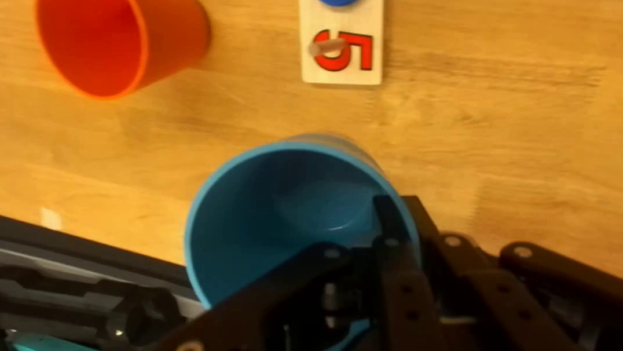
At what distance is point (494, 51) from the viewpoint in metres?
0.26

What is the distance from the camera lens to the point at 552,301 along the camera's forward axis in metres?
0.11

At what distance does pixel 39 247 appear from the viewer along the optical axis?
2.769ft

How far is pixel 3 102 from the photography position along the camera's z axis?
41.7cm

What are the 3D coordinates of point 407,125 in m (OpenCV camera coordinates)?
(0.066, -0.035, 0.292)

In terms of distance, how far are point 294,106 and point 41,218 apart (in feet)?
1.04

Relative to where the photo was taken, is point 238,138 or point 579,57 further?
point 238,138

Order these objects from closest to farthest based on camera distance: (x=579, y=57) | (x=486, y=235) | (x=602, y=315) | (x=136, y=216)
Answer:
1. (x=602, y=315)
2. (x=579, y=57)
3. (x=486, y=235)
4. (x=136, y=216)

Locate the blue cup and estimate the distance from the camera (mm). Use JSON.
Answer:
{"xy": [278, 211], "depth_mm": 201}

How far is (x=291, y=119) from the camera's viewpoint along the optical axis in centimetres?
32.0

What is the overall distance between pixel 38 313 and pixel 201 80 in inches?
30.18

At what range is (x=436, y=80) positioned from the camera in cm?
27.5

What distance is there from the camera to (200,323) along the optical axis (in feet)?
0.30

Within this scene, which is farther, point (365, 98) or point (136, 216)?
point (136, 216)

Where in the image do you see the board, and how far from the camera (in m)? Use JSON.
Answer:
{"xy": [342, 65], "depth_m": 0.282}

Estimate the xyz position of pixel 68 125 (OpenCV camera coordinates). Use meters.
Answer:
(-0.222, -0.046, 0.398)

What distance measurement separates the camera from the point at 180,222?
39.1 centimetres

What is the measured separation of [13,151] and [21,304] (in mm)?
597

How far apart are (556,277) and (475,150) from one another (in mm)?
186
